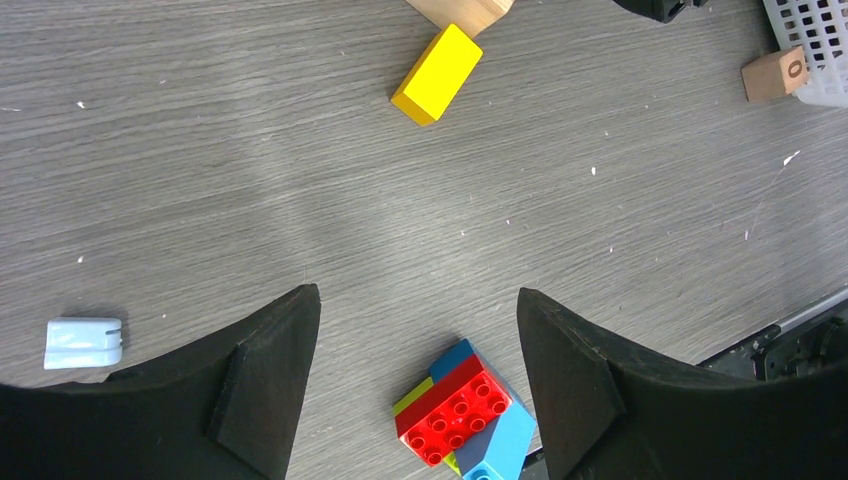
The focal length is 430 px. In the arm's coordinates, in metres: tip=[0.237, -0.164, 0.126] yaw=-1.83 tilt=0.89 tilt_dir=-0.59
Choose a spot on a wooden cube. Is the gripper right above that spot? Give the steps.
Wooden cube: pixel (775, 74)
Where the gripper would land: (346, 263)
Gap right in the image: about 0.340 m
Gap up in the image: about 0.142 m
Image right, in the arm's axes = (cos(yaw), sin(yaw)) = (cos(-1.83), sin(-1.83)) = (-0.256, -0.967)
Image up, in the arm's axes = (-sin(yaw), cos(yaw)) = (0.967, -0.256)
Move = gap right * image right + gap up * image up = 0.340 * (-0.256, -0.967) + 0.142 * (0.967, -0.256) = (0.050, -0.365) m
Target = tip + move = (0.237, -0.164) + (0.050, -0.365) = (0.287, -0.529) m
Distance to move = sqrt(0.050^2 + (-0.365)^2) = 0.368 m
Lined up (within 0.02 m)? 0.368 >= 0.02, so no
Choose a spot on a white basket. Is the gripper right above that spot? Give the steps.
White basket: pixel (796, 22)
Where the gripper would land: (346, 263)
Gap right in the image: about 0.354 m
Gap up in the image: about 0.183 m
Image right, in the arm's axes = (cos(yaw), sin(yaw)) = (cos(-1.83), sin(-1.83)) = (-0.256, -0.967)
Image up, in the arm's axes = (-sin(yaw), cos(yaw)) = (0.967, -0.256)
Move = gap right * image right + gap up * image up = 0.354 * (-0.256, -0.967) + 0.183 * (0.967, -0.256) = (0.086, -0.389) m
Target = tip + move = (0.237, -0.164) + (0.086, -0.389) = (0.323, -0.553) m
Distance to move = sqrt(0.086^2 + (-0.389)^2) = 0.398 m
Lined up (within 0.02 m)? 0.398 >= 0.02, so no
